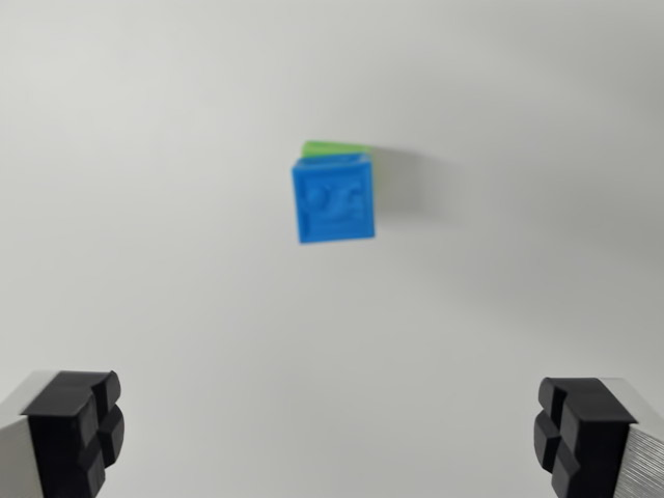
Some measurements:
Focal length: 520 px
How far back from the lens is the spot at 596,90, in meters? 0.430 m
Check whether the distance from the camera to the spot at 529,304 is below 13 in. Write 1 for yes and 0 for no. 0
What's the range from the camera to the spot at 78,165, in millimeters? 452 mm
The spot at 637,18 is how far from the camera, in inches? 16.3 in
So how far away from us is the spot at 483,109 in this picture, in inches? 17.2 in
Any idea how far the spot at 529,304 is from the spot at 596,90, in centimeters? 19.0 cm
